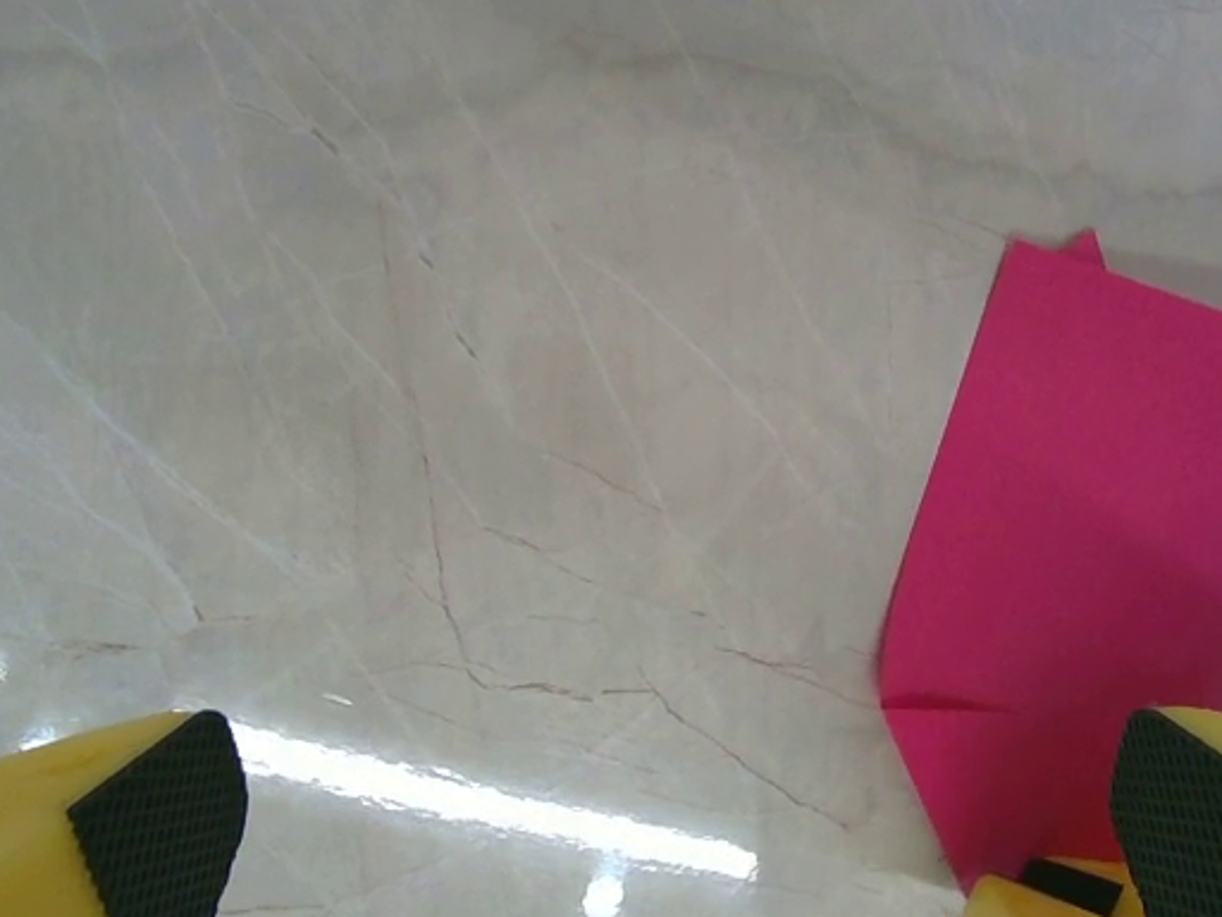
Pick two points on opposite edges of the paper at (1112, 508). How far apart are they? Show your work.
Actual span ≈ 13.9 cm
Endpoints: (952, 862), (1205, 306)
Span in the image = sqrt((1205 - 952)^2 + (862 - 306)^2) = 611 px
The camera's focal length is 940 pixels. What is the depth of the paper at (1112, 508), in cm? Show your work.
Distance = focal length * actual span / span in the image = 940 * 13.9 / 611 = 21.4 cm
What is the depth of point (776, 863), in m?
0.20
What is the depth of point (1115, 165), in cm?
19.6
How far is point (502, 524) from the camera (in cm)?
16.7
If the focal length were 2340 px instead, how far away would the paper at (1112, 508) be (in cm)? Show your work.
Distance = focal length * actual span / span in the image = 2340 * 13.9 / 611 = 53.2 cm
